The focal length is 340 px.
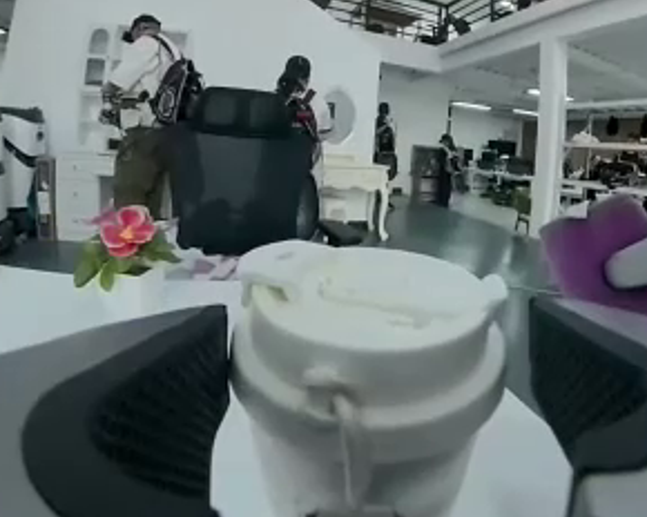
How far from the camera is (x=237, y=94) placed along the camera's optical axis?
3.738ft

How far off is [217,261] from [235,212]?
0.625 feet

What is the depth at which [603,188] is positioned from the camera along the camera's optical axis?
8.506 ft

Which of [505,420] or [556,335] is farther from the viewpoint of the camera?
[505,420]

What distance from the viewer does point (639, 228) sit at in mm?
164

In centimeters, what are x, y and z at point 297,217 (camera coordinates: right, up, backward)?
(-9.7, 15.0, -126.5)

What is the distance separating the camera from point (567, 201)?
366.2 cm

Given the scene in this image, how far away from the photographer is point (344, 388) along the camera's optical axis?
2.95 inches

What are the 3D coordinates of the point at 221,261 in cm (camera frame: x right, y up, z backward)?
(-32.2, -1.8, -110.4)

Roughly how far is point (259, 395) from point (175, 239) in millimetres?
1137

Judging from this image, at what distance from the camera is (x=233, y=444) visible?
0.28m

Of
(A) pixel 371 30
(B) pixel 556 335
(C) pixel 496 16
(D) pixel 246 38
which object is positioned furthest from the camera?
(A) pixel 371 30

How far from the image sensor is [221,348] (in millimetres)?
92

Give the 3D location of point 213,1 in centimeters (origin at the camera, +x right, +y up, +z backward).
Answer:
(-117.8, 234.7, -256.9)

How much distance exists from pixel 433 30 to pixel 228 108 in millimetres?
5583

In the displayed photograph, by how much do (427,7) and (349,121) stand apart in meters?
4.00

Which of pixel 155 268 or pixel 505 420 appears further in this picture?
pixel 155 268

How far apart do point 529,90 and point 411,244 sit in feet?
13.76

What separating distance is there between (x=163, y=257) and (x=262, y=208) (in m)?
0.81

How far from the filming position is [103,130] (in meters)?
2.72

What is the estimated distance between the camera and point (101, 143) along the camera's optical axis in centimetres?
275.0

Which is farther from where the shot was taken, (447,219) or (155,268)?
(447,219)

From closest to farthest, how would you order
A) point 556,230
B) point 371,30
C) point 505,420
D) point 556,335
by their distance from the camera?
point 556,335 → point 556,230 → point 505,420 → point 371,30
